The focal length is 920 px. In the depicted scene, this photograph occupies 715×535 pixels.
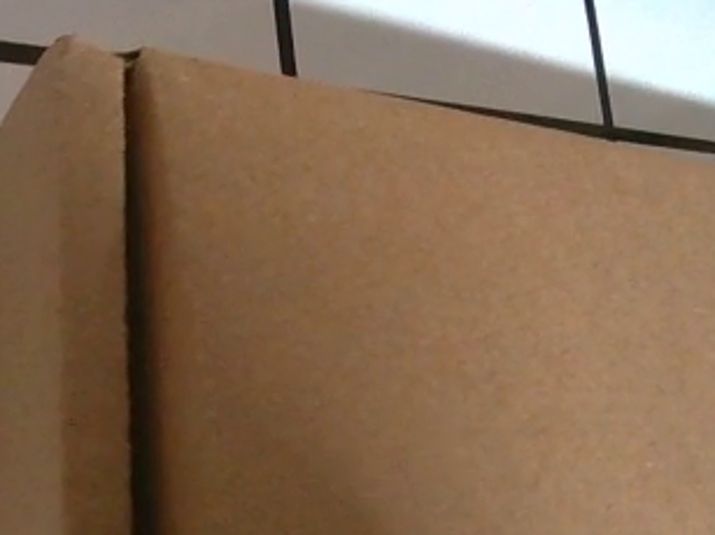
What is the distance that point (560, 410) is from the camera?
123 millimetres

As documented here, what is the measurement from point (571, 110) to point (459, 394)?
5.77 inches

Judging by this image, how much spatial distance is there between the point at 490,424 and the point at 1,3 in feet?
0.362

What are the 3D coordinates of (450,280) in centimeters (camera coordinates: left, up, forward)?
(-1.2, -0.2, 12.3)

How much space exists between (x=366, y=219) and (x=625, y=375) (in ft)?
0.145

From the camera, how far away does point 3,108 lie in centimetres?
15.4

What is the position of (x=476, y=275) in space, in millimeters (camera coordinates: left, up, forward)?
(-16, -1, 126)

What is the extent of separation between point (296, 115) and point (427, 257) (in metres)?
0.025

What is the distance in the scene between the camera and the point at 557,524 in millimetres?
114

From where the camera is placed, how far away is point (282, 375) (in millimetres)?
103

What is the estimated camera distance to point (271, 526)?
0.094 m

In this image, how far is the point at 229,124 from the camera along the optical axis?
0.114 m

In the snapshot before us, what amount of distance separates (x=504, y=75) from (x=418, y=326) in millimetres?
130

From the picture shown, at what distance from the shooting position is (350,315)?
0.111 m

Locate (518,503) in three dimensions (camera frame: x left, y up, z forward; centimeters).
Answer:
(-1.9, -2.9, 11.2)

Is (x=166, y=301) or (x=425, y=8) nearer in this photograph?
(x=166, y=301)

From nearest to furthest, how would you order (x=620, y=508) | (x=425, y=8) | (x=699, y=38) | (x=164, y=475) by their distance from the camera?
(x=164, y=475) → (x=620, y=508) → (x=425, y=8) → (x=699, y=38)

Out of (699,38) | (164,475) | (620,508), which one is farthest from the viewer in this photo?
(699,38)

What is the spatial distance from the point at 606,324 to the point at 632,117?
0.138 metres

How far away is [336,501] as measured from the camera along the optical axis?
0.325ft

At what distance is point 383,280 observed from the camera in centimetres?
11.7

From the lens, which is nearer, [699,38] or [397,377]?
[397,377]

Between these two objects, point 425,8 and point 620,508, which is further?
point 425,8
